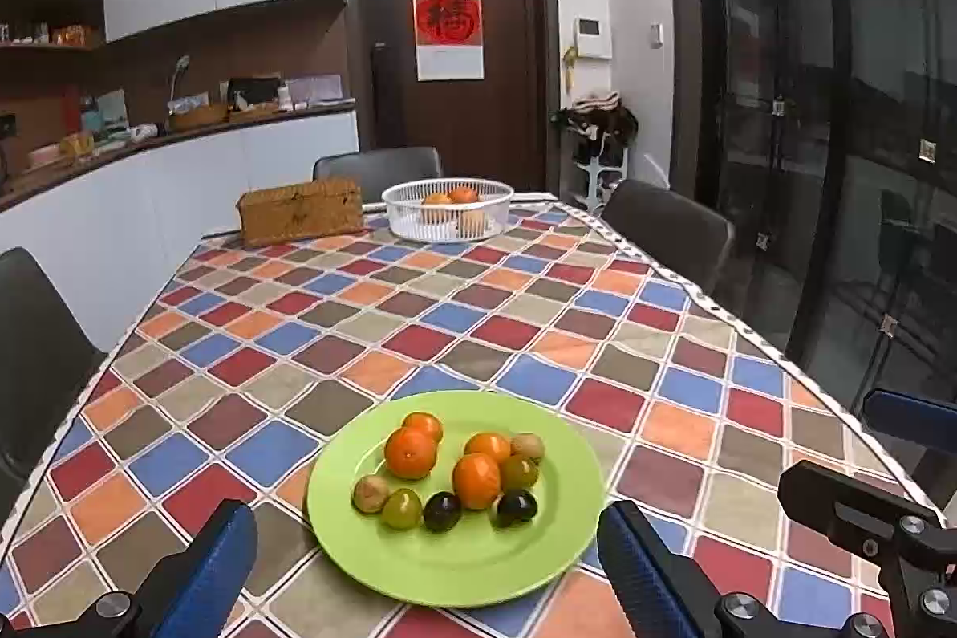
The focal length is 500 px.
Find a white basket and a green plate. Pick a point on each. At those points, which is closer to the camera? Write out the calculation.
White basket: at (408, 221), depth ≈ 88.5 cm
Green plate: at (536, 550), depth ≈ 30.9 cm
Depths: 30.9 < 88.5
Closer to the camera: green plate
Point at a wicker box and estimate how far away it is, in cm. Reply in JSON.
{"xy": [302, 213], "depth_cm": 94.2}
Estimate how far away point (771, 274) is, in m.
1.466
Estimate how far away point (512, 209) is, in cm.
108.9
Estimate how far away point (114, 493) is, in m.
0.381
